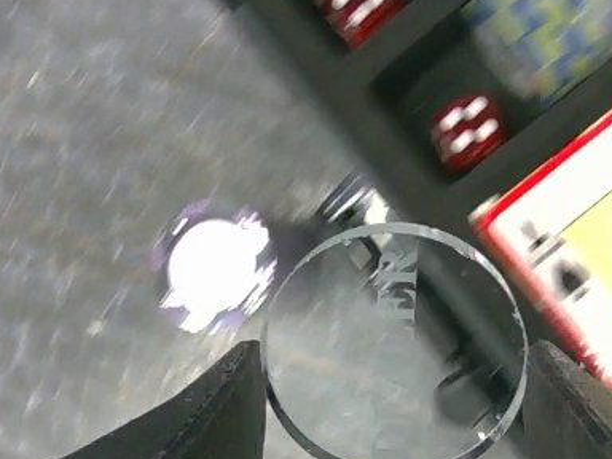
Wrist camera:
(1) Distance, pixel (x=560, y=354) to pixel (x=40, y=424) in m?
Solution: 0.248
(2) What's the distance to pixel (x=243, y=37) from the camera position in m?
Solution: 0.290
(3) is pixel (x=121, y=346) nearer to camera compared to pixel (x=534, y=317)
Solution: no
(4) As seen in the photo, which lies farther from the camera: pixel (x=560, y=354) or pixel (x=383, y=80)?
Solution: pixel (x=383, y=80)
